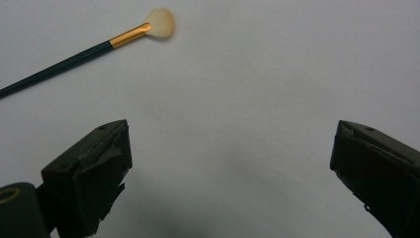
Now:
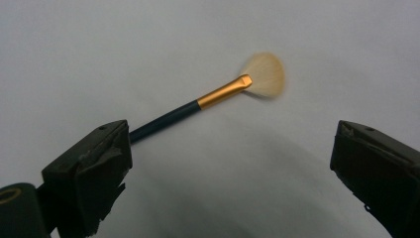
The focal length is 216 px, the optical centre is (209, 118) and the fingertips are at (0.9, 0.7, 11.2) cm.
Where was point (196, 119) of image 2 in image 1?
[110, 57]
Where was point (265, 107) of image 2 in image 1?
[162, 47]
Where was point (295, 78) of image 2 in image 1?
[183, 26]
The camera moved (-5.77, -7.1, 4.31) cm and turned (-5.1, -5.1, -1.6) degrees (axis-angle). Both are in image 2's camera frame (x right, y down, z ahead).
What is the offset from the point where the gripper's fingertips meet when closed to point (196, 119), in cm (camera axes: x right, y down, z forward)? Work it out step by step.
Same point in image 1: (110, 57)
Lens distortion: small
Without the rotation = (110, 57) rotated by (5.1, 5.1, 1.6) degrees = (132, 36)
Disparity in y = 36 - 119 = -83 px
Pixels from centre = 36 - 118 = -82 px
Depth = (focal length · move down - pixels from centre · move ahead) / disparity = (216 · (-7.1) - (-82) · 4.31) / (-83) = (-1533.6 - (-353.42)) / (-83) = -1180.18 / (-83) = 14.2 cm
Right of the camera = (x - centre x) · depth / focal length = (196 - 209) · 14.2 / 216 = -0.9 cm
Down from the camera = (y - centre y) · depth / focal length = (119 - 118) · 14.2 / 216 = 0.1 cm
Offset = (right, down, depth) - fingertips = (-0.9, 0.1, 14.2) - (0.9, 0.7, 11.2) = (-1.8, -0.6, 3.0) cm
If I closed now, would that point be between the fingertips? no
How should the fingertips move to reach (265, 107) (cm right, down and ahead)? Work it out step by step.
Same point in image 1: (162, 47)
Lens distortion: small
Without the rotation = (162, 47) rotated by (5.1, 5.1, 1.6) degrees = (183, 25)
Disparity in x = 183 - 265 = -82 px
Pixels from centre = 183 - 209 = -26 px
Depth = (focal length · move right - pixels from centre · move ahead) / disparity = (216 · (-5.77) - (-26) · 4.31) / (-82) = (-1246.32 - (-112.06)) / (-82) = -1134.26 / (-82) = 13.8 cm
Right of the camera = (x - centre x) · depth / focal length = (265 - 209) · 13.8 / 216 = 3.6 cm
Down from the camera = (y - centre y) · depth / focal length = (107 - 118) · 13.8 / 216 = -0.7 cm
Offset = (right, down, depth) - fingertips = (3.6, -0.7, 13.8) - (0.9, 0.7, 11.2) = (2.7, -1.4, 2.6) cm
If I closed now, would that point be between the fingertips? no
